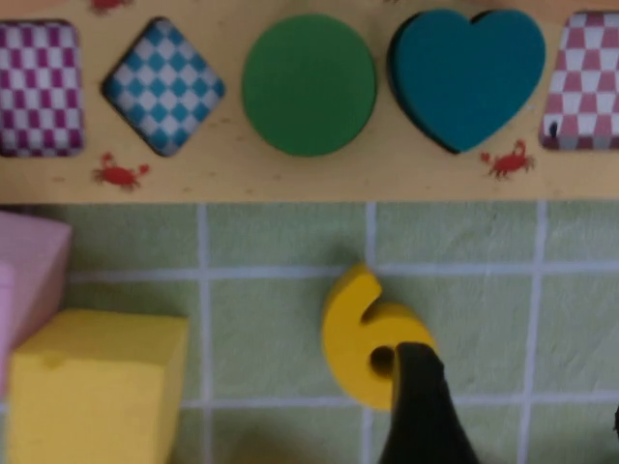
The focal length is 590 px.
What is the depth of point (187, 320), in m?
0.172
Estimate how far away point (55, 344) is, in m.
0.144
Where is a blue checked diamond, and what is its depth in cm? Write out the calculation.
Position in the image: (162, 87)
Edges: (128, 52), (199, 123)
Size in pixels = √((199 - 128)² + (123 - 52)²) = 100 px
True size ≈ 2.7 cm
Distance = focal length · true size / size in pixels = 590 · 2.7 / 100 = 15.9 cm
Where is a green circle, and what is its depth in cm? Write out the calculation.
Position in the image: (308, 85)
Edges: (242, 85), (375, 85)
Size in pixels = 375 - 242 = 133 px
True size ≈ 3.4 cm
Distance = focal length · true size / size in pixels = 590 · 3.4 / 133 = 15.1 cm
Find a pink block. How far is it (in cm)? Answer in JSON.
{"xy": [29, 280], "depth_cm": 14.1}
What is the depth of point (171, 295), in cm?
17.2
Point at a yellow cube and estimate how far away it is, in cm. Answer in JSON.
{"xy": [92, 387], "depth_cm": 13.8}
